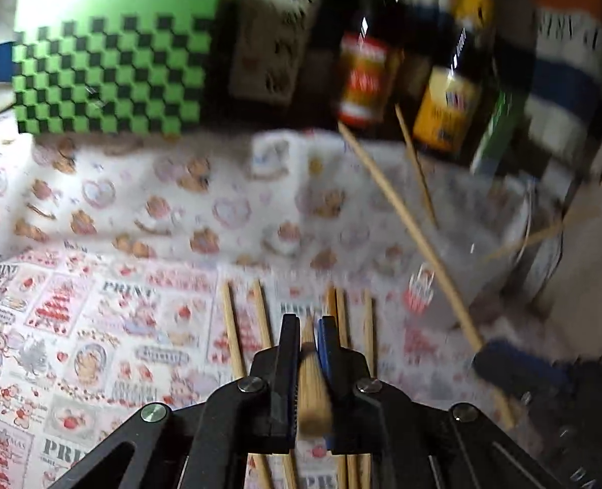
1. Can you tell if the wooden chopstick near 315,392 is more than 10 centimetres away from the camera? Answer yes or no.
no
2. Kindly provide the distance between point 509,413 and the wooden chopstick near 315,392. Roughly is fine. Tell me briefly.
Straight line: 13 centimetres.
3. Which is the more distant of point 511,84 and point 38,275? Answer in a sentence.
Point 511,84, it's more distant.
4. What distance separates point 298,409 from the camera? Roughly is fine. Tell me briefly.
7 centimetres.
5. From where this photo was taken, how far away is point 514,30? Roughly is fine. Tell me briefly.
Somewhere near 26 centimetres.
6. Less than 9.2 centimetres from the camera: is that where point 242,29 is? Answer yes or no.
no
